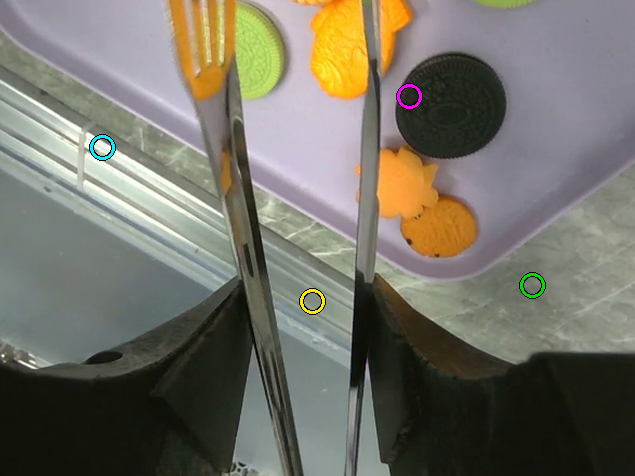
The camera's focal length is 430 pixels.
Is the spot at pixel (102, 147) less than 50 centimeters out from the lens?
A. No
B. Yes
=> B.
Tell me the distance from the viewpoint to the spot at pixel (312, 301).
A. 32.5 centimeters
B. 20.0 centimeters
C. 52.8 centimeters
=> A.
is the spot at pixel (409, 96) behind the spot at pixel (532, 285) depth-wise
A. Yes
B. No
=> B.
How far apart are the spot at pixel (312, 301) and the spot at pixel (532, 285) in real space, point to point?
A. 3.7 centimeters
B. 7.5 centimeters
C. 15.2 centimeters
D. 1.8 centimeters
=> C.
